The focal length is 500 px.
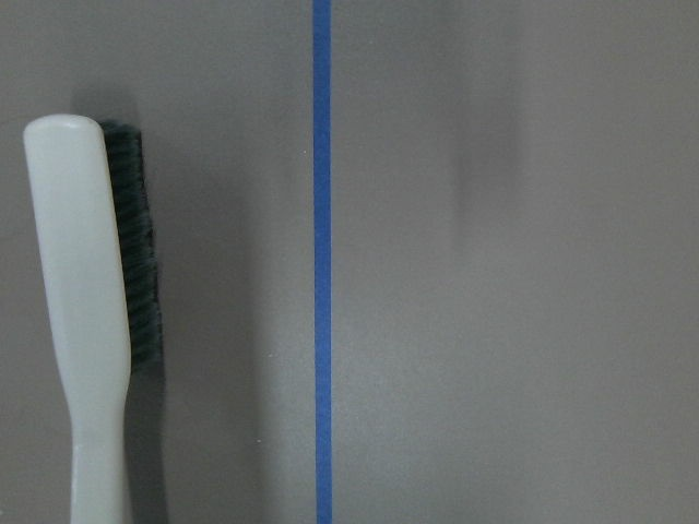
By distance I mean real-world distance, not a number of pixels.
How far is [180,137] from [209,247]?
2.59 inches

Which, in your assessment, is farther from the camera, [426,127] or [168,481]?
[168,481]

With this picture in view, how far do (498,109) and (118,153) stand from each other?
0.216 meters

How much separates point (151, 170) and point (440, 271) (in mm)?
181

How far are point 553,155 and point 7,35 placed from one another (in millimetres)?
320

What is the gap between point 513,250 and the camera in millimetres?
300

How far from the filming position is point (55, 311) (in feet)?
0.838

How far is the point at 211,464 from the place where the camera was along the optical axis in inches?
12.63

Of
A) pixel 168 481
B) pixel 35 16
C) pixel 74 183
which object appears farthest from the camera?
pixel 168 481

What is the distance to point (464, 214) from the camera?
0.297m

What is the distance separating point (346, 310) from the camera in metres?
0.306

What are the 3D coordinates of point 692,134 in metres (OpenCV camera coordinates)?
(0.198, -0.072, 0.289)

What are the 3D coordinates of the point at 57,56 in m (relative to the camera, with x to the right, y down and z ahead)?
(-0.167, -0.116, 0.286)

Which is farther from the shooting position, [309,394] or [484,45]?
[309,394]

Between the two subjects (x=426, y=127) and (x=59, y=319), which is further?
(x=426, y=127)

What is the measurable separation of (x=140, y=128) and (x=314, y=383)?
0.602 feet

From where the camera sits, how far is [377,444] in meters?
0.318

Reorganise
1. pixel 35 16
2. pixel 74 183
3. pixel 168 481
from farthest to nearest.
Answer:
pixel 168 481
pixel 35 16
pixel 74 183

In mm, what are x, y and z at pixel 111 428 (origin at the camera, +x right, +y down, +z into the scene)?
(-123, 87, 261)

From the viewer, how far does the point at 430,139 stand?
0.291 m

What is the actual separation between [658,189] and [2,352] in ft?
1.339

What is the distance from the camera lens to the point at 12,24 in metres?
0.284

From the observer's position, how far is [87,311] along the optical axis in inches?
9.94
